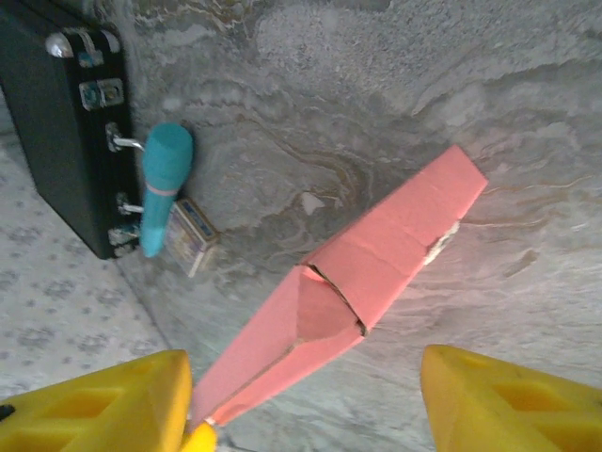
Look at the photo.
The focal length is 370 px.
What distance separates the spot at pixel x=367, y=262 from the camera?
~0.126 metres
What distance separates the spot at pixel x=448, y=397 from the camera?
~0.078 metres
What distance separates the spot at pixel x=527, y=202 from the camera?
~0.187 metres
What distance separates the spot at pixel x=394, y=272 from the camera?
~0.128 metres
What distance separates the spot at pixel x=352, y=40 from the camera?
~0.211 metres
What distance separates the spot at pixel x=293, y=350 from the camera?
~0.108 metres
